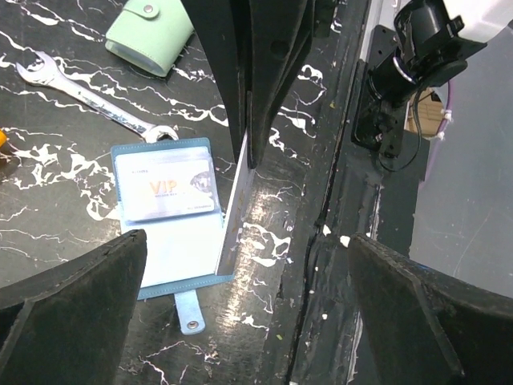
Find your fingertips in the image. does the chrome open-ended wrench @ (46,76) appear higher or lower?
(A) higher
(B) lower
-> A
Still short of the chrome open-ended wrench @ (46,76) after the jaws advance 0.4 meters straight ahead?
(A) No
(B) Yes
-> A
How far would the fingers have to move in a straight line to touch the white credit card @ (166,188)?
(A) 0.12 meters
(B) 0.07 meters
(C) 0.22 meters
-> C
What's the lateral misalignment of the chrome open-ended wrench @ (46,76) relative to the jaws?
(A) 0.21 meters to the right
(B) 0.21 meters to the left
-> B
